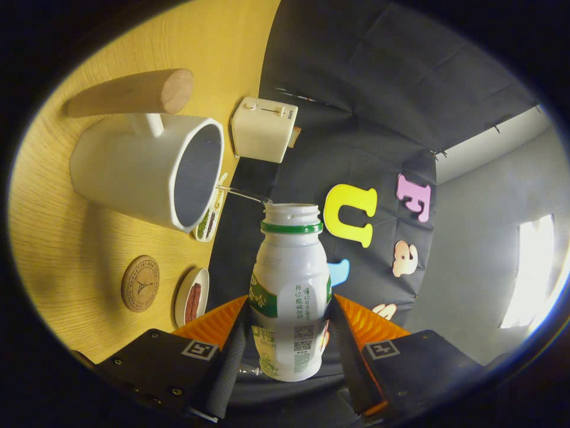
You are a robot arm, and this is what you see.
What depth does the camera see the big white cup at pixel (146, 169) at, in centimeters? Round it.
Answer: Roughly 7 centimeters.
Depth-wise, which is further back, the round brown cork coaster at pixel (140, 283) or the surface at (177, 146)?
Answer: The round brown cork coaster at pixel (140, 283) is deeper.
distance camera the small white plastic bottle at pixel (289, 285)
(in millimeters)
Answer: 103 millimeters, roughly.
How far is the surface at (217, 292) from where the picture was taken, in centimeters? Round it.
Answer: Around 73 centimeters.
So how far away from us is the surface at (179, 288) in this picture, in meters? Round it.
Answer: Roughly 0.32 meters from the viewpoint.
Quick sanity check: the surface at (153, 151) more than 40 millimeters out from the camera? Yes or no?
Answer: yes
